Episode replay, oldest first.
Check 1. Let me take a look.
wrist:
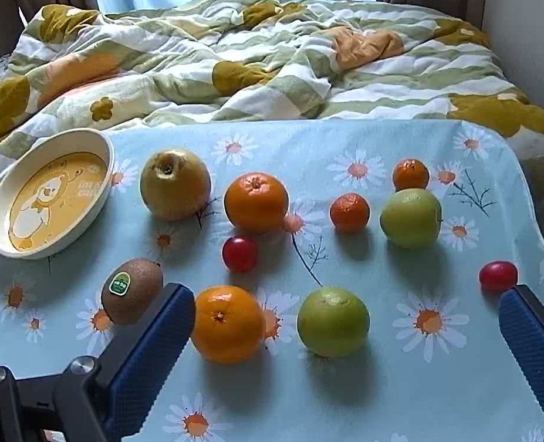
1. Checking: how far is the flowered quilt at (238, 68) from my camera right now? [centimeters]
I'd say 80.1 centimetres.
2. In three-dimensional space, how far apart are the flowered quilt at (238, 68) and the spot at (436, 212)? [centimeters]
Around 66.7 centimetres, point to point.
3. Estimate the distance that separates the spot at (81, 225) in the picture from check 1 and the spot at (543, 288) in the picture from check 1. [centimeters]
That's roughly 42.9 centimetres.
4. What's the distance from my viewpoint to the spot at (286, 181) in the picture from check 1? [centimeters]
It's roughly 38.1 centimetres from the lens.
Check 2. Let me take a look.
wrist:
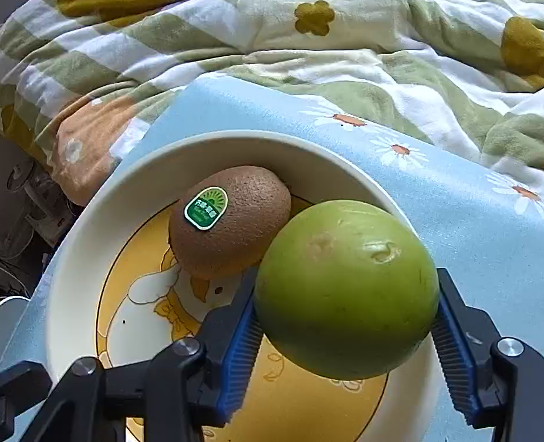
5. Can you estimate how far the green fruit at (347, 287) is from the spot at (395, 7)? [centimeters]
Around 52.9 centimetres, point to point.
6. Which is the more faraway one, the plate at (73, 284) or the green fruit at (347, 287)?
The plate, it's more distant.
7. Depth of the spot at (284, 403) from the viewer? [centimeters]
It's roughly 15.3 centimetres from the lens.
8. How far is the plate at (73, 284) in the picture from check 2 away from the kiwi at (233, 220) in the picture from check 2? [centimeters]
The distance is about 10.8 centimetres.
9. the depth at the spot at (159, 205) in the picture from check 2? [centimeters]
20.6 centimetres or so.
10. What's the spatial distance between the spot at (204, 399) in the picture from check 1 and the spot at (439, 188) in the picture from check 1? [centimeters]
approx 30.3 centimetres
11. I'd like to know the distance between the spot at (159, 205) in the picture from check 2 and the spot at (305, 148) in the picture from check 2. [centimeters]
I get 9.3 centimetres.
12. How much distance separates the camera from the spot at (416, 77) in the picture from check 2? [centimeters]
Approximately 42.1 centimetres.
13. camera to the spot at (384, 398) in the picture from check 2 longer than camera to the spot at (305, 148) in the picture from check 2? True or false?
false
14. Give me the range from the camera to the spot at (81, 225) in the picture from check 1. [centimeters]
The depth is 33.8 centimetres.
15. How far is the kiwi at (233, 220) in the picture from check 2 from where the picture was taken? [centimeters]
Somewhere near 15.8 centimetres.
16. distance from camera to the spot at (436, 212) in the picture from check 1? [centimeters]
Estimated at 28.1 centimetres.
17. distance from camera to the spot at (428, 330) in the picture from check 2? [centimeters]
Estimated at 8.7 centimetres.
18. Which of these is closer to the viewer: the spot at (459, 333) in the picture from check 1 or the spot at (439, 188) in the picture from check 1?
It's the spot at (459, 333) in the picture from check 1.
